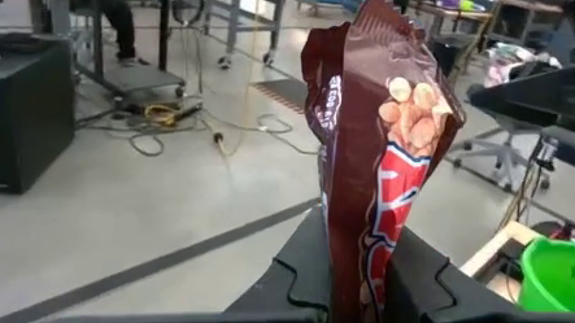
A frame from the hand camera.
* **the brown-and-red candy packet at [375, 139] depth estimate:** 77 millimetres
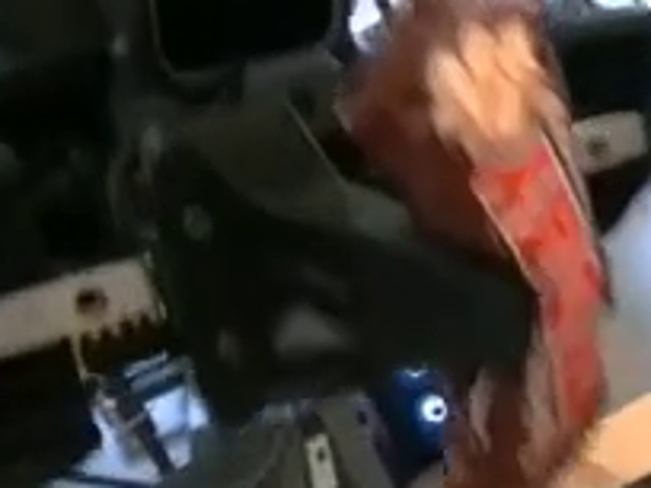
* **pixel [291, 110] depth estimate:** 199 millimetres
